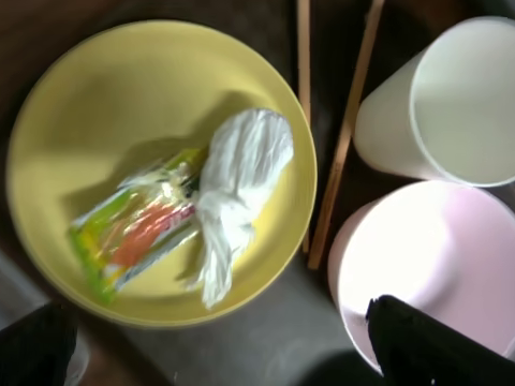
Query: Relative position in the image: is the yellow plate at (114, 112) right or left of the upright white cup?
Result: left
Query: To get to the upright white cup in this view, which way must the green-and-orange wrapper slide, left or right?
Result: right
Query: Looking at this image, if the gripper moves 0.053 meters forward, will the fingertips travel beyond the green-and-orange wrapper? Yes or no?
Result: No.
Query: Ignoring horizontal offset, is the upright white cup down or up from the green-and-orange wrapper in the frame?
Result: up
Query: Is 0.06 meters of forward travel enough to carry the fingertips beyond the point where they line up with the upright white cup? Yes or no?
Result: No.
